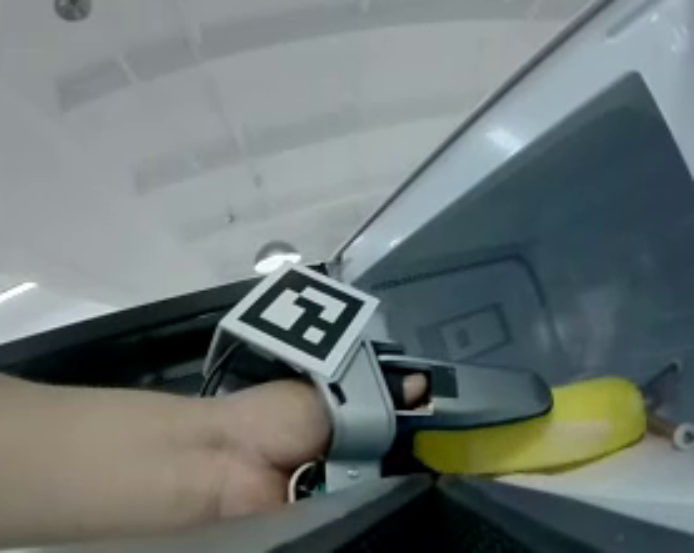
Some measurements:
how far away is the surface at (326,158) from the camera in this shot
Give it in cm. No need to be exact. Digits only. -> 475
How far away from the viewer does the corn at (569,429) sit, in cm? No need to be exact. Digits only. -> 20
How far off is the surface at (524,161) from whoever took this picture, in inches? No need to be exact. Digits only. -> 6
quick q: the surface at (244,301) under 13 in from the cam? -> Yep
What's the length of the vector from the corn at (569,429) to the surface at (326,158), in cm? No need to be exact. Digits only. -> 483
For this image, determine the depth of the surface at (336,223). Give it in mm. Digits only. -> 5835
